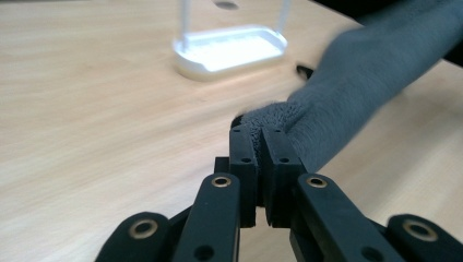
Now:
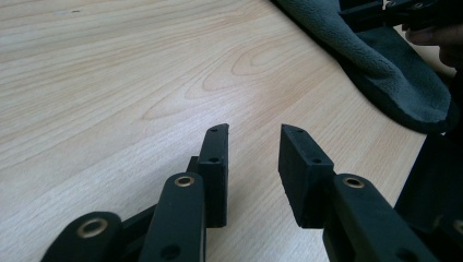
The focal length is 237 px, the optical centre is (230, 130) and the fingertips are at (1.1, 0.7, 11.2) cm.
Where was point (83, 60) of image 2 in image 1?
[210, 135]
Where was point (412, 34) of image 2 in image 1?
out of view
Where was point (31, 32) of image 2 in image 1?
[180, 116]
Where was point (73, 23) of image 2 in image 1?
[203, 109]
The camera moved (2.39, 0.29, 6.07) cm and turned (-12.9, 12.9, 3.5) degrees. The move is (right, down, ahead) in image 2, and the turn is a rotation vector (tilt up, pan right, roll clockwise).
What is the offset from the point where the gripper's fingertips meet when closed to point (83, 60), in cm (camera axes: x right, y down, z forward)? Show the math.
Match in image 1: (210, 135)
Lens distortion: small
With the camera's turn undone = (210, 135) rotated by (12.9, -12.9, -3.5) degrees = (152, 83)
Parallax in x = 152 − 83 = 69 px
Pixels from centre = 152 − 230 = -78 px
Depth = (focal length × move right − pixels from centre × move ahead) ÷ parallax = (237 × 2.39 − (-78) × 6.07) ÷ 69 = (566.43 − (-473.46)) ÷ 69 = 1039.89 ÷ 69 = 15.1 cm
Right of the camera = (x − centre x) × depth ÷ focal length = (83 − 230) × 15.1 ÷ 237 = -9.4 cm
Down from the camera = (y − centre y) × depth ÷ focal length = (60 − 130) × 15.1 ÷ 237 = -4.5 cm
From the fingertips = (right, down, depth) − fingertips = (-9.4, -4.5, 15.1) − (1.1, 0.7, 11.2) = (-10.5, -5.2, 3.9) cm
Between the fingers? no
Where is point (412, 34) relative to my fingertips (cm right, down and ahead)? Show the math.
Match in image 1: out of view, so can't triangulate
Depth ≈ 23.5 cm
Right of the camera ≈ 18.2 cm
Down from the camera ≈ -9.7 cm
From the fingertips = (right, down, depth) − fingertips = (18.2, -9.7, 23.5) − (1.1, 0.7, 11.2) = (17.1, -10.4, 12.3) cm
Between the fingers? no
